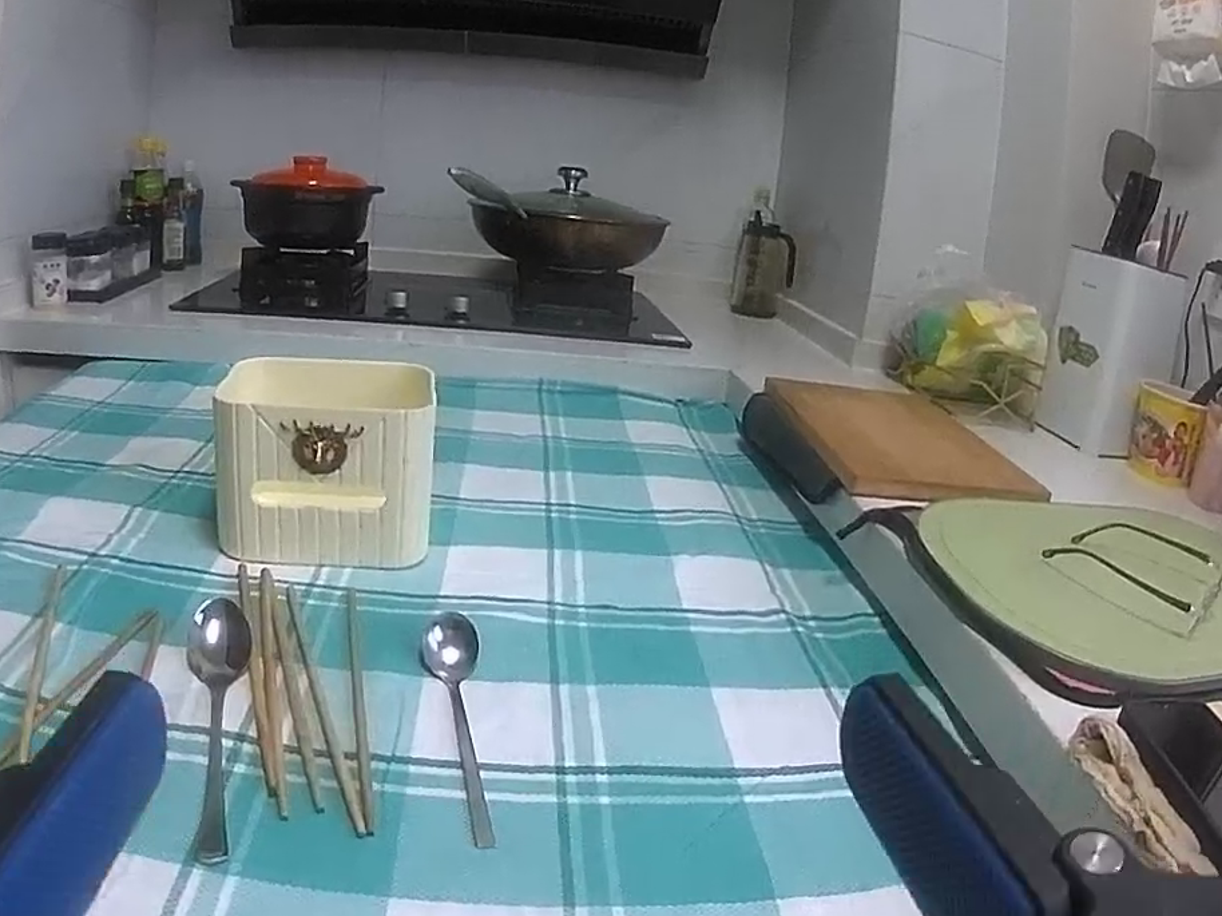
If the image centre were the origin and the x-axis pointed left, would the cream utensil holder seen at (324, 445)'s x value be negative or positive?
positive
Which side of the frame, left or right, is free of the cream utensil holder seen at (324, 445)?
right
